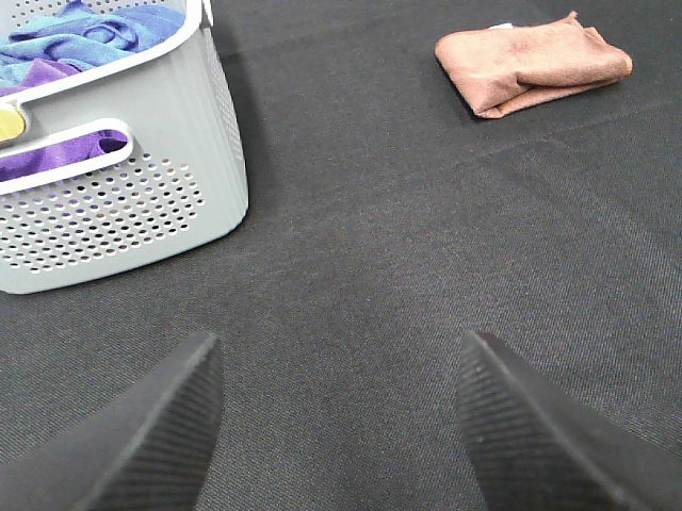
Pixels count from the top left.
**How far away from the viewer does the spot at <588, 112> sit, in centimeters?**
53.3 centimeters.

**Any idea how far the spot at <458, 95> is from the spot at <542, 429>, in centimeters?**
53.3 centimeters.

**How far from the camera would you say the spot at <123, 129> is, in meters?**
0.347 meters.

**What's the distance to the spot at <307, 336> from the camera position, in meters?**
0.403 meters.

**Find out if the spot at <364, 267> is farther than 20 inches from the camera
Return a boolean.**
False

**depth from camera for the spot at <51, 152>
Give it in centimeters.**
37.0 centimeters.

